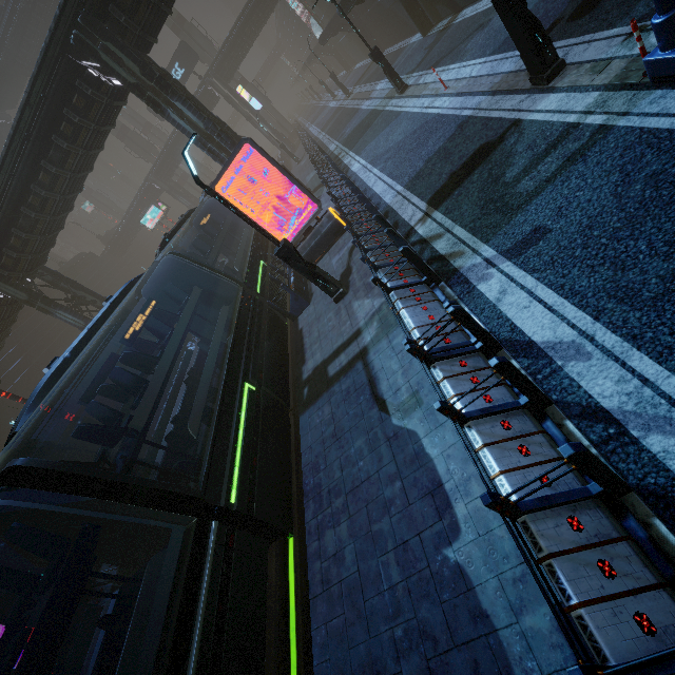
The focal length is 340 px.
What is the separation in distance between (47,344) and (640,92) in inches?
1659

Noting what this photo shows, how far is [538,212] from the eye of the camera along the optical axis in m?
6.29

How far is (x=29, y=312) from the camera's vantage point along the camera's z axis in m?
33.5

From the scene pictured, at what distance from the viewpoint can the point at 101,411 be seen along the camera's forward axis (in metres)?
7.58

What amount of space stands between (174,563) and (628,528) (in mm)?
5363

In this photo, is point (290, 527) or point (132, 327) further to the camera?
point (132, 327)

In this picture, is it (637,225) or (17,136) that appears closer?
(637,225)

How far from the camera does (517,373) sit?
3926mm

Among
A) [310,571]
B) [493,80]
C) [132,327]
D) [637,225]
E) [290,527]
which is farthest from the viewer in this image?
[493,80]

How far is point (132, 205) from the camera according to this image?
146ft

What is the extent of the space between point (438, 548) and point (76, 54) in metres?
22.4

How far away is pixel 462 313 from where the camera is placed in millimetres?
4820

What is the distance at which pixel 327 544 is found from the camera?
237 inches

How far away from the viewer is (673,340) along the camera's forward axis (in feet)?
12.4

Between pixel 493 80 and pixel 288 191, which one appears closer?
pixel 493 80

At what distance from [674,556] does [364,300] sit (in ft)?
24.9

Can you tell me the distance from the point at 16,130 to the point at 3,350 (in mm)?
23144

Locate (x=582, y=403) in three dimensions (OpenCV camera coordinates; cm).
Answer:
(300, 81, 412)

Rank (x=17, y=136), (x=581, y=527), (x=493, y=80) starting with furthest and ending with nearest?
(x=17, y=136) → (x=493, y=80) → (x=581, y=527)

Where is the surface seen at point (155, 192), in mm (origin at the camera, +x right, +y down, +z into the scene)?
(-23382, -18638, 43375)

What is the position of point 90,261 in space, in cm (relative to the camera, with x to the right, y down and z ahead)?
(-3250, -1005, 4434)

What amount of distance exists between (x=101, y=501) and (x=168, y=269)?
792 centimetres

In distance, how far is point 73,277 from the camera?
4012 centimetres
